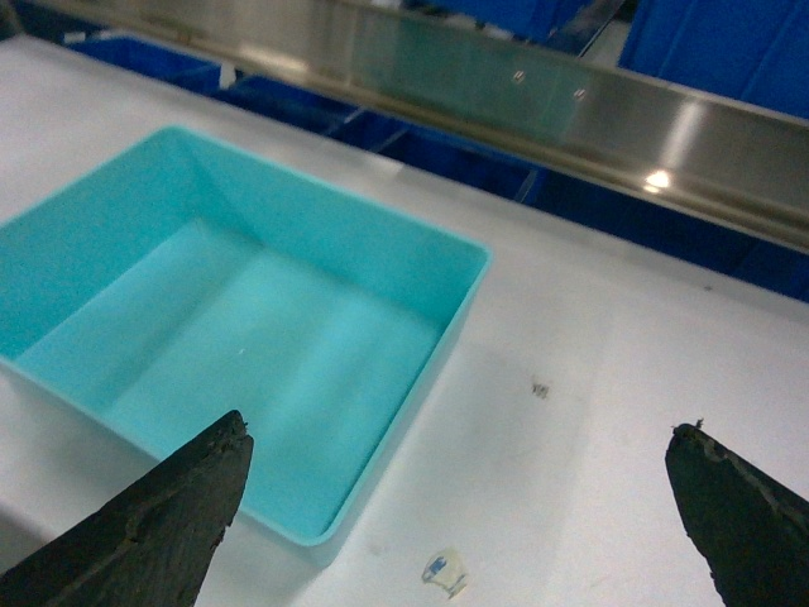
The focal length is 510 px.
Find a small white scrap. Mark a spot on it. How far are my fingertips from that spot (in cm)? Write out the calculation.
Where the fingertips would meet: pixel (458, 428), depth ~ 10.1 cm
Small white scrap: pixel (443, 573), depth ~ 32.2 cm
Forward = object depth - fingertip depth = 32.2 - 10.1 = 22.1 cm
Right of the fingertips ~ 1.0 cm
Down from the fingertips ~ 14.3 cm
Straight-line distance = sqrt(forward**2 + right**2 + down**2) = sqrt(22.1**2 + 1.0**2 + 14.3**2) = 26.3 cm
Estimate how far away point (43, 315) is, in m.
0.404
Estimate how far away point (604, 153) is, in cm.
48.1
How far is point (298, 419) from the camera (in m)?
0.385
